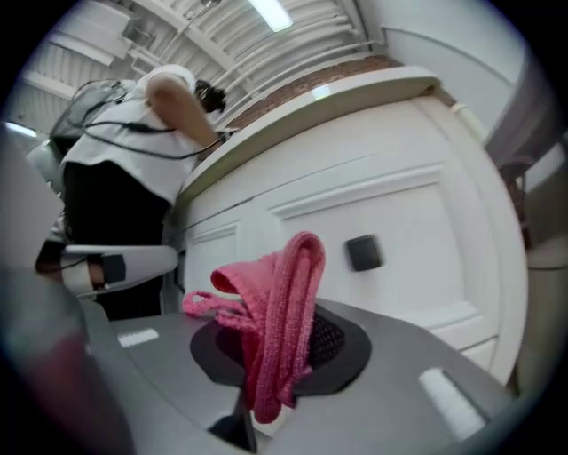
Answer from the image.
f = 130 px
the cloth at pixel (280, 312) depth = 6.9 centimeters.
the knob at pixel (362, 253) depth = 11.1 centimeters.
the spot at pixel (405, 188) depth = 11.0 centimeters.
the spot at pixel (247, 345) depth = 6.7 centimeters.
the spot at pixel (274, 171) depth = 20.7 centimeters.
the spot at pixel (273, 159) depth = 21.5 centimeters.
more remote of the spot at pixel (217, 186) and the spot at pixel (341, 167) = The spot at pixel (217, 186).
